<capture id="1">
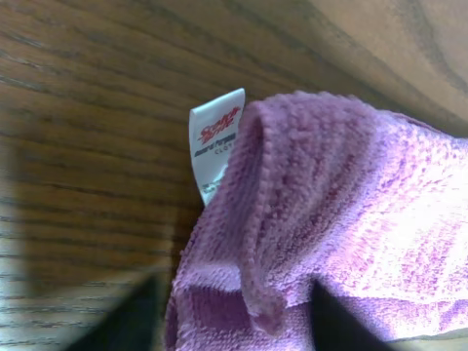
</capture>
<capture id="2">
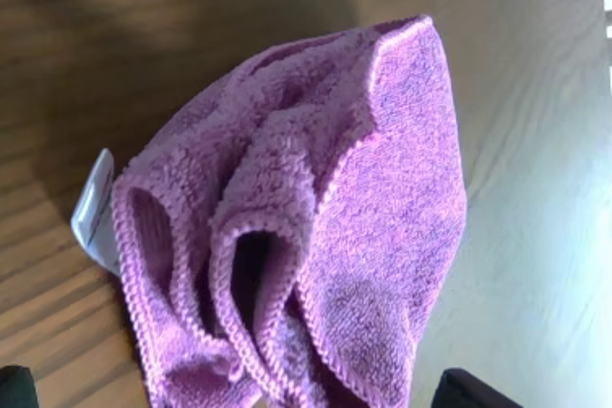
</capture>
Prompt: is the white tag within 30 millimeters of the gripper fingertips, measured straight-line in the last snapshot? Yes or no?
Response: no

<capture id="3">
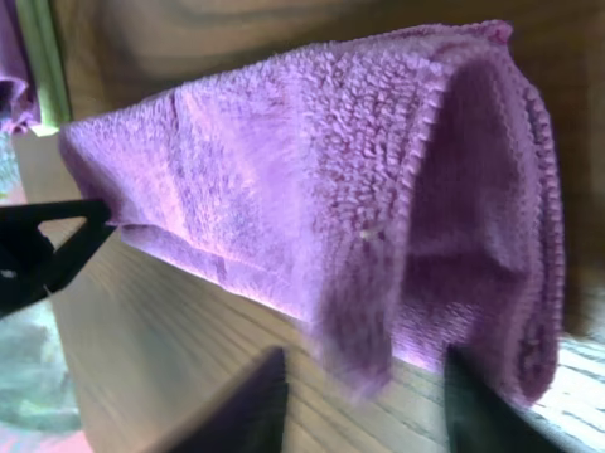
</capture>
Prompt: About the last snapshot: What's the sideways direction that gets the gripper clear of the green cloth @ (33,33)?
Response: right

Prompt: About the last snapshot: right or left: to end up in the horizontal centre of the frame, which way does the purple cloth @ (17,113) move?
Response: right

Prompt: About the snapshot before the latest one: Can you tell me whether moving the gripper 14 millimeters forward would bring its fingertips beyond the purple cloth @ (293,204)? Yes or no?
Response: no

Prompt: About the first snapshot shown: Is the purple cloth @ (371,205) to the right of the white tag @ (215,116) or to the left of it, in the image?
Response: right

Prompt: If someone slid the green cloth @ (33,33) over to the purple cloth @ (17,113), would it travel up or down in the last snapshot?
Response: down

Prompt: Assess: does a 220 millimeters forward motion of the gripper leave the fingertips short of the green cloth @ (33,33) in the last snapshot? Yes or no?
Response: yes

